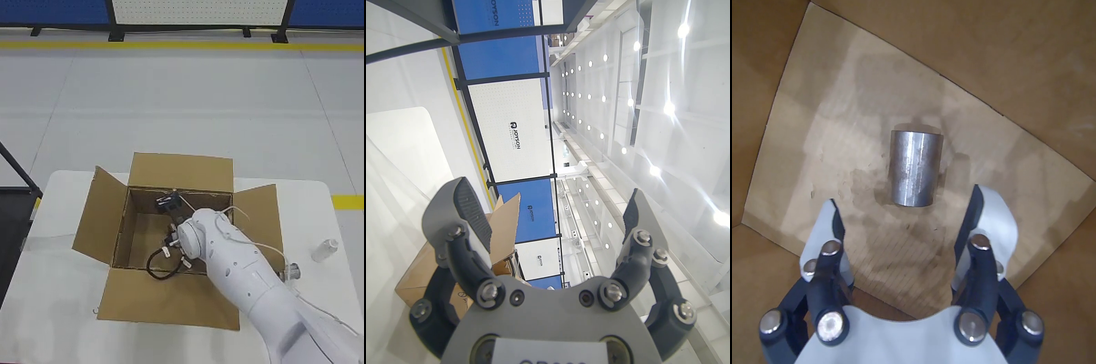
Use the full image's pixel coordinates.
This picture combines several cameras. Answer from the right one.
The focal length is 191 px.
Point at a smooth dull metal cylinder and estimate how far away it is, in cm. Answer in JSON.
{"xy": [915, 163], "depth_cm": 13.2}
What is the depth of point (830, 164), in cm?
16.9
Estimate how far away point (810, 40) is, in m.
0.140
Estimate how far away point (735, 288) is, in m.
0.154
